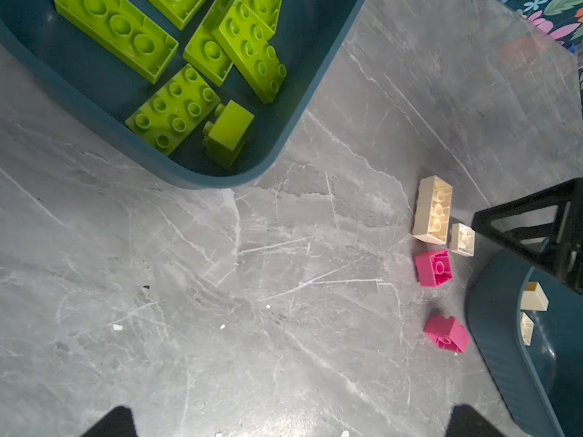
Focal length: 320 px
**Question:** Relative to the square green brick seen at (225, 133), is the green lego seen at (90, 5) on the left or the right in the image?
**Answer:** left

**Question:** Is the green lego seen at (90, 5) down or up from the square green brick seen at (225, 133) as it appears in the image?
**Answer:** up

**Question:** Quick one: the square green brick seen at (225, 133) narrower than 0.01 m?
**Answer:** No.

